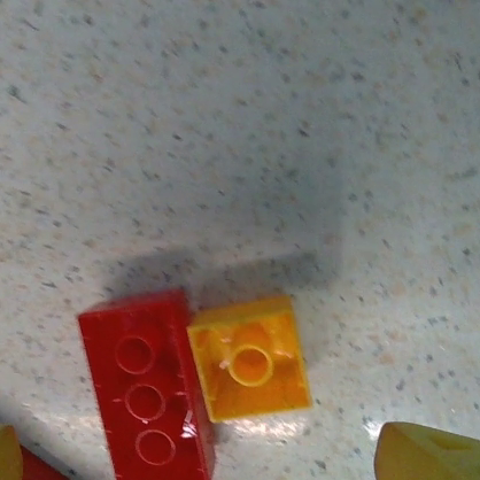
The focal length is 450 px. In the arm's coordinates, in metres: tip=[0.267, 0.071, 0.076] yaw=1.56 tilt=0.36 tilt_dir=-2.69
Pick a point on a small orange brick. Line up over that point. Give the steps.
Small orange brick: at (248, 360)
Where the gripper would land: (220, 372)
Gap right in the image ≈ 0.008 m
Gap up in the image ≈ 0.004 m
Image right, in the arm's axes = (cos(yaw), sin(yaw)) = (cos(1.56), sin(1.56)) = (0.011, 1.000)
Image up, in the arm's axes = (-sin(yaw), cos(yaw)) = (-1.000, 0.011)
Move = gap right · image right + gap up · image up = 0.008 · (0.011, 1.000) + 0.004 · (-1.000, 0.011) = (-0.004, 0.008) m
Target = tip + move = (0.267, 0.071) + (-0.004, 0.008) = (0.263, 0.079) m
Distance to move = √((-0.004)² + 0.008²) = 0.009 m
Lined up before the move (within 0.02 m)? 0.009 < 0.02, so yes
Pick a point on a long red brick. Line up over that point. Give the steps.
Long red brick: at (145, 392)
Where the gripper would land: (220, 372)
Gap right in the image ≈ -0.025 m
Gap up in the image ≈ -0.008 m
Image right, in the arm's axes = (cos(yaw), sin(yaw)) = (cos(1.56), sin(1.56)) = (0.011, 1.000)
Image up, in the arm's axes = (-sin(yaw), cos(yaw)) = (-1.000, 0.011)
Move = gap right · image right + gap up · image up = -0.025 · (0.011, 1.000) + (-0.008) · (-1.000, 0.011) = (0.008, -0.025) m
Target = tip + move = (0.267, 0.071) + (0.008, -0.025) = (0.275, 0.046) m
Distance to move = √(0.008² + (-0.025)²) = 0.026 m
Lined up before the move (within 0.02 m)? 0.026 ≥ 0.02, so no
